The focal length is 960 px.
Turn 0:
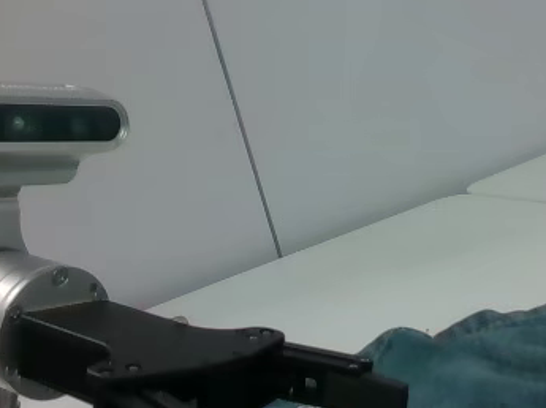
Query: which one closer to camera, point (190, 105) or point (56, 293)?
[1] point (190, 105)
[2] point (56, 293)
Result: [2]
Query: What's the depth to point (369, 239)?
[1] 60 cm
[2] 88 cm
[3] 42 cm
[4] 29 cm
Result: [2]
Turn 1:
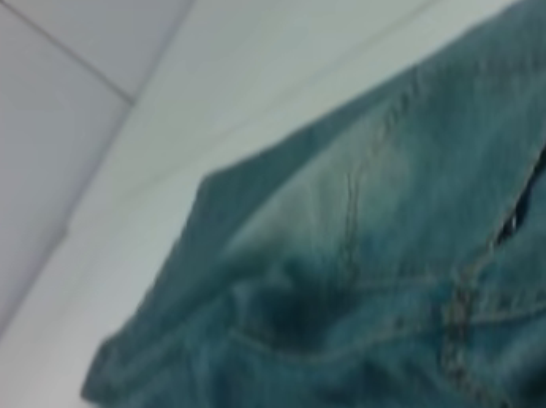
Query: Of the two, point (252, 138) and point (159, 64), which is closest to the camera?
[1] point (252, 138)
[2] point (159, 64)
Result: [1]
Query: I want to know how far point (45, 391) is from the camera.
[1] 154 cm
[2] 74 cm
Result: [2]
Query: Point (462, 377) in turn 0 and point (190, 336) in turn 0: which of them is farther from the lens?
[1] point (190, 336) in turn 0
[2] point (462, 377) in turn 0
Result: [2]
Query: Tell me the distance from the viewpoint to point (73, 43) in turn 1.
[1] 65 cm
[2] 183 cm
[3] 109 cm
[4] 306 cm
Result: [3]
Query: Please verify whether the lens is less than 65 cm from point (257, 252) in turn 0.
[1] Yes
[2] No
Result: [2]
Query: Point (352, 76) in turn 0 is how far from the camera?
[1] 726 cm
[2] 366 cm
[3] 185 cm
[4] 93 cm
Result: [4]
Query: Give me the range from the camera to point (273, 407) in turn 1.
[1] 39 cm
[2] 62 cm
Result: [1]
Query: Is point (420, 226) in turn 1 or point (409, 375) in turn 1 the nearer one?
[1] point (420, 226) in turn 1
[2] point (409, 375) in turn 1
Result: [2]
